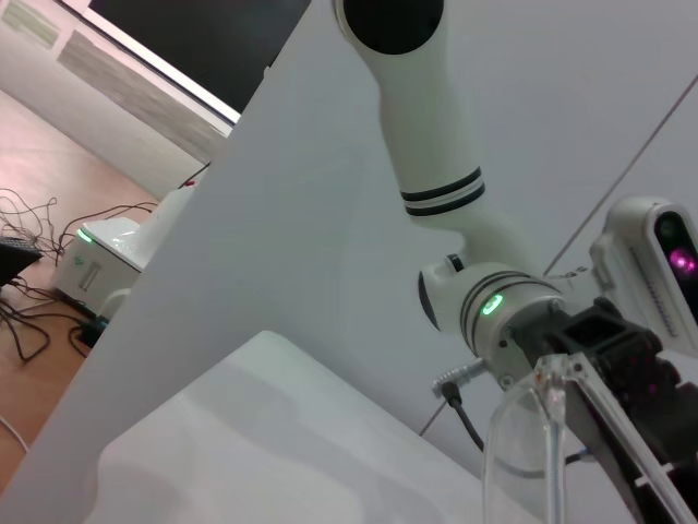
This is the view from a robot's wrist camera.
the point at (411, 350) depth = 75.2 centimetres
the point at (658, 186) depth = 68.8 centimetres
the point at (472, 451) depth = 75.4 centimetres
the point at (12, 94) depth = 319.1 centimetres
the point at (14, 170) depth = 246.1 centimetres
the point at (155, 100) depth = 430.2 centimetres
